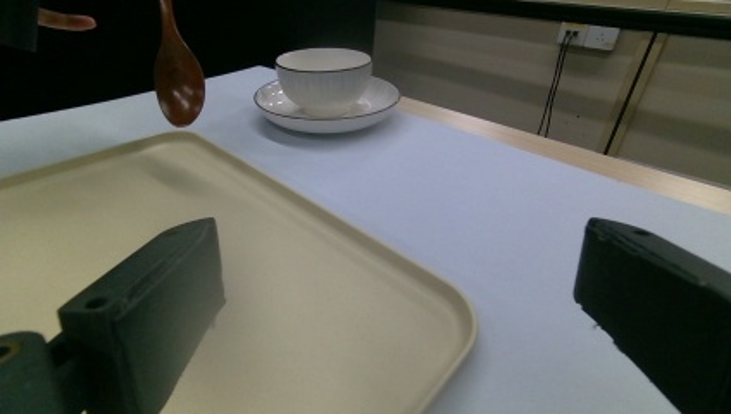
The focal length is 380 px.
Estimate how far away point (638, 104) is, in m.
1.23
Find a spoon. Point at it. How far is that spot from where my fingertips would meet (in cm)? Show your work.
Where the fingertips would meet: pixel (394, 228), depth ~ 11.2 cm
Spoon: pixel (180, 81), depth ~ 29.4 cm
Forward = object depth - fingertip depth = 29.4 - 11.2 = 18.2 cm
Right of the fingertips ~ -15.4 cm
Down from the fingertips ~ -10.5 cm
Straight-line distance = sqrt(forward**2 + right**2 + down**2) = sqrt(18.2**2 + (-15.4)**2 + (-10.5)**2) = 26.1 cm
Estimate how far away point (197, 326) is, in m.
0.08
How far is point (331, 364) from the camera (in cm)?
19.5
